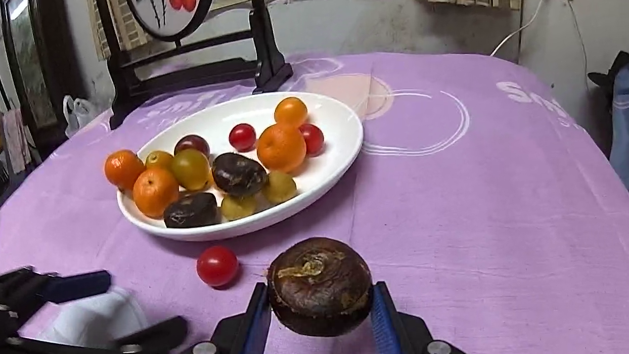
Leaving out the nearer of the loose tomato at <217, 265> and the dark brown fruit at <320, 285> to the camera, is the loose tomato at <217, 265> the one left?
yes
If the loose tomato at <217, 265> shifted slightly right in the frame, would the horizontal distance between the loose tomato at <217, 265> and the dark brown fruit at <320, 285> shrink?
yes
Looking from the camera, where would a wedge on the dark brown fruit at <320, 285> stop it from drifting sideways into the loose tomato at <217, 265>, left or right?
left
